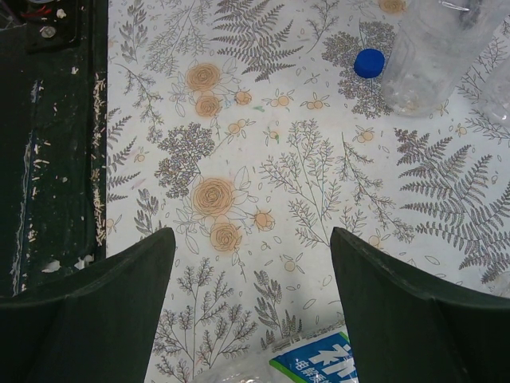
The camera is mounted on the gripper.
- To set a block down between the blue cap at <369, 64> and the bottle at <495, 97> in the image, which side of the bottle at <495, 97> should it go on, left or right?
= left
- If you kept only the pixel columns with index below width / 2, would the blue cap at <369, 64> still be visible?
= no
